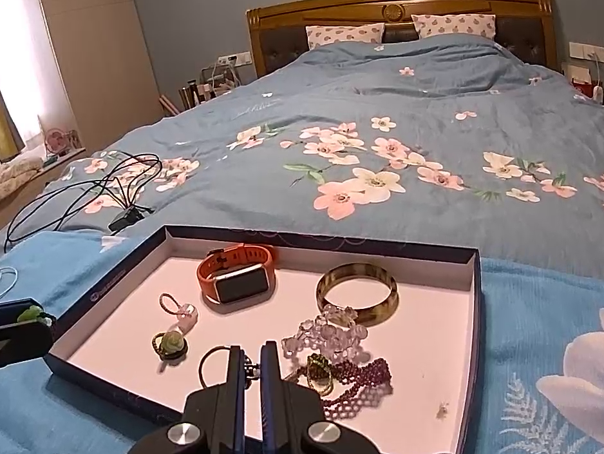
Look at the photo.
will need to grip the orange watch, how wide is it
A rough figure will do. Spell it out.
six centimetres
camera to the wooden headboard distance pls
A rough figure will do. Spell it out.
one hundred thirty-four centimetres
